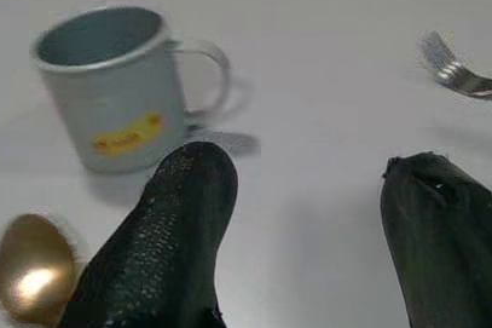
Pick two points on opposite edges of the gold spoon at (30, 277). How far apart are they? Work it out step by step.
Actual span ~ 4.7 cm
Edge pixels: (10, 318), (56, 225)
Span in pixels = sqrt((56 - 10)**2 + (318 - 225)**2) = 104 px
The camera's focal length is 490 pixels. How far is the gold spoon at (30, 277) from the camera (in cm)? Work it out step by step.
Distance from the camera = focal length * actual span / span in pixels = 490 * 4.7 / 104 = 22.1 cm
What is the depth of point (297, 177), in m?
0.28
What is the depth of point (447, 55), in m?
0.36
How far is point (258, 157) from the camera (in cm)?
29.6
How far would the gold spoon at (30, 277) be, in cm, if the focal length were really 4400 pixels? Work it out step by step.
Distance from the camera = focal length * actual span / span in pixels = 4400 * 4.7 / 104 = 198.8 cm
